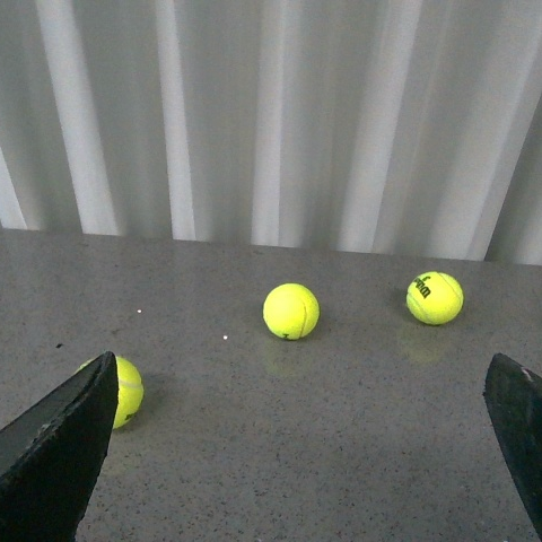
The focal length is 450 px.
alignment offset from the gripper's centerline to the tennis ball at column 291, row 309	right: 3.2cm, down: 22.4cm
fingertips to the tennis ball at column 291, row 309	42.1cm
